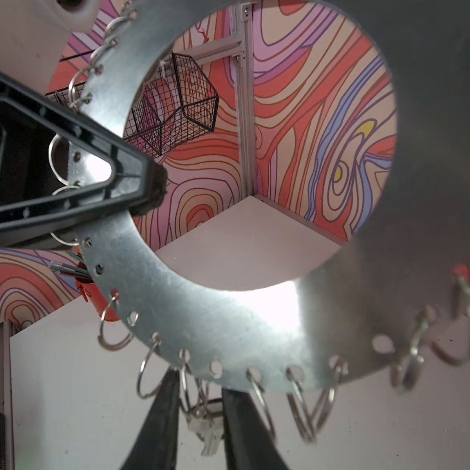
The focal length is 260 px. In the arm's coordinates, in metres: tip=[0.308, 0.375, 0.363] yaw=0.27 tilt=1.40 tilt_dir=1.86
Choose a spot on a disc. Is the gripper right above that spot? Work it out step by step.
Disc: at (202, 313)
Going straight down, the gripper lands at: (201, 384)
Gap right in the image: about 0.004 m
Gap up in the image: about 0.007 m
Image right, in the arm's axes = (cos(yaw), sin(yaw)) = (cos(0.27), sin(0.27)) = (0.964, 0.267)
Image up, in the arm's axes = (-sin(yaw), cos(yaw)) = (-0.267, 0.964)
Move = gap right * image right + gap up * image up = 0.004 * (0.964, 0.267) + 0.007 * (-0.267, 0.964) = (0.002, 0.008) m
New position = tip + move = (0.308, 0.375) + (0.002, 0.008) = (0.310, 0.383) m
Distance to move = sqrt(0.002^2 + 0.008^2) = 0.008 m
Lined up (within 0.02 m)? 0.008 < 0.02, so yes
